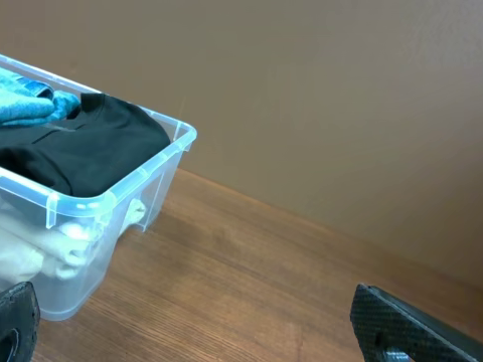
Q1. How deep is the black garment at pixel [77, 154] relative to the fingertips, in the gripper's pointing direction? I need it in cm. Reply in plain English.
A1. The black garment at pixel [77, 154]: 22.1 cm.

Q2. what sideways move puts the gripper in line with the black garment at pixel [77, 154]? I need it in cm. Reply in plain English.
A2. Something like 12.1 cm left.

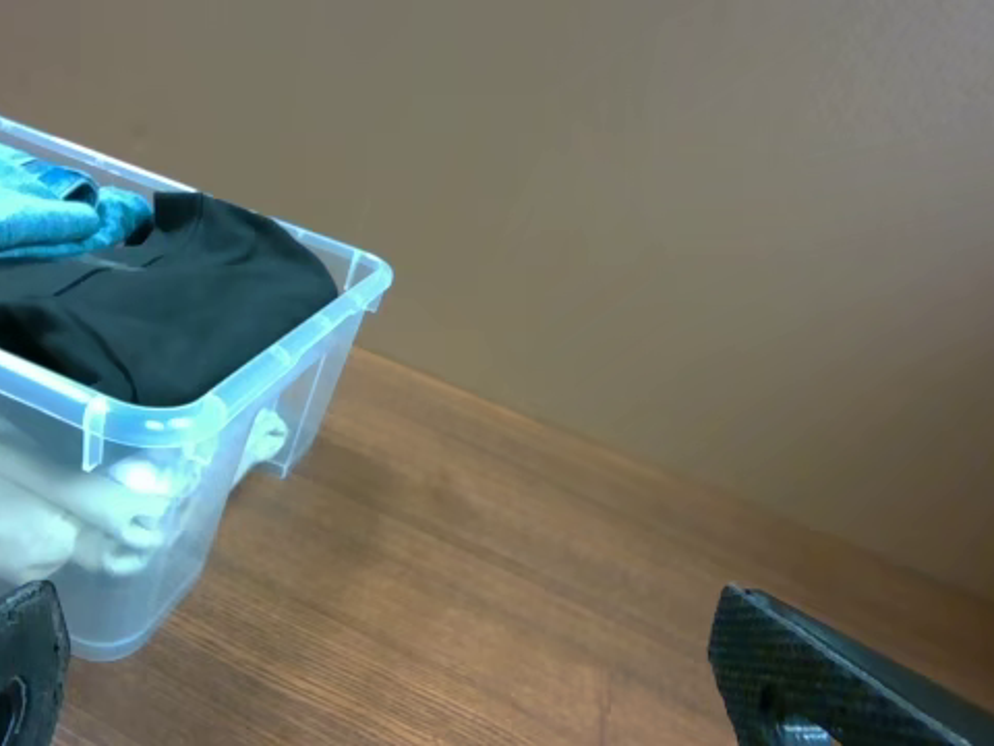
Q3. How deep is the black garment at pixel [148, 318] relative to the fingertips, in the gripper's pointing direction? I need it in cm. Reply in plain English.
A3. The black garment at pixel [148, 318]: 22.1 cm.

Q4. what sideways move puts the gripper in line with the container at pixel [148, 456]? I need it in cm. Reply in plain English.
A4. Something like 8.9 cm left.

